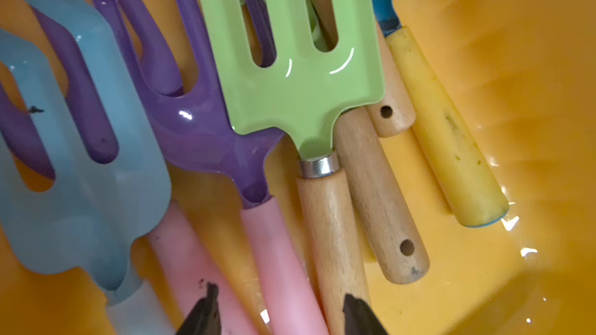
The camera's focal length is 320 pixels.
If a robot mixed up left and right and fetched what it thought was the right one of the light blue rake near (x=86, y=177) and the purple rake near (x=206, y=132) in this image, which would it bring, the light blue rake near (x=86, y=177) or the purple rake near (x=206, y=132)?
the light blue rake
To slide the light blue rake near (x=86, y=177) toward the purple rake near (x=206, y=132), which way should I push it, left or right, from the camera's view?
right
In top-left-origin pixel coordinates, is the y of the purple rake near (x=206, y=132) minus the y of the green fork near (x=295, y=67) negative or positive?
positive
